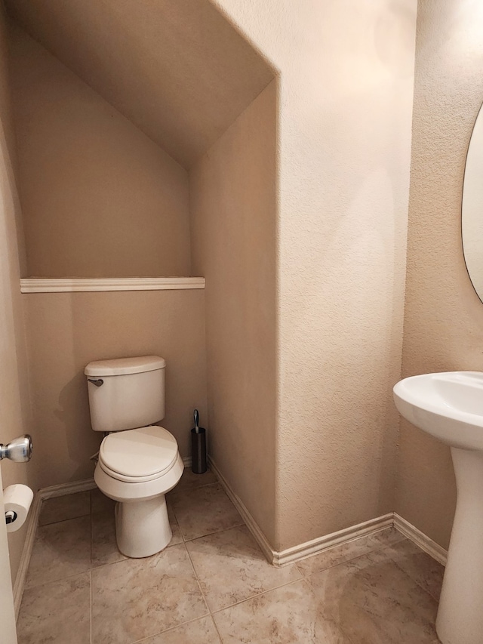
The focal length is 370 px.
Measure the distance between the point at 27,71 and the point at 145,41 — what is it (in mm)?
1009

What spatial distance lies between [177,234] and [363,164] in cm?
131

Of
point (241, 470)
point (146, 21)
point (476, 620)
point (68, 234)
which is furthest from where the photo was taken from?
point (68, 234)

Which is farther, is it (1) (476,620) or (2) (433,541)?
(2) (433,541)

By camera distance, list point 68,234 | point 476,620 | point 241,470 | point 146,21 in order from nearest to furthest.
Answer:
point 476,620 < point 146,21 < point 241,470 < point 68,234

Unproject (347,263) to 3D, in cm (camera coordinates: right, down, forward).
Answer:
(42, -23, 144)

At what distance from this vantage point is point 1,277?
1395mm

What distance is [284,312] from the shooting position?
4.41 ft

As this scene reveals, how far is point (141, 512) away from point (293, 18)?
1927mm

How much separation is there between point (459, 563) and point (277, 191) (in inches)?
51.7

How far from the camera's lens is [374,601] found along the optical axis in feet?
4.33

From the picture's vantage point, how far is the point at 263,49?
1203 millimetres

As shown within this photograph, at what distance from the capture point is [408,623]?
123cm

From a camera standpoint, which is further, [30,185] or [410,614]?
[30,185]

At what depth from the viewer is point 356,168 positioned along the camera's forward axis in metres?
1.41

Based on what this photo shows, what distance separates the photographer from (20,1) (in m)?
1.76

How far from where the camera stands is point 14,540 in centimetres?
134

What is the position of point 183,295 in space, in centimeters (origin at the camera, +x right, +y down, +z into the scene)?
(-34, -15, 215)

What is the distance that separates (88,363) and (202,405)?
28.5 inches

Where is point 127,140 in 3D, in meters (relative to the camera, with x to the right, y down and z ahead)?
(-0.69, -1.10, 2.22)

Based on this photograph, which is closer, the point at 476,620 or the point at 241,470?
the point at 476,620

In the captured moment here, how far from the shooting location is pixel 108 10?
4.61 ft

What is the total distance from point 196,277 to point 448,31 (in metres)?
1.56
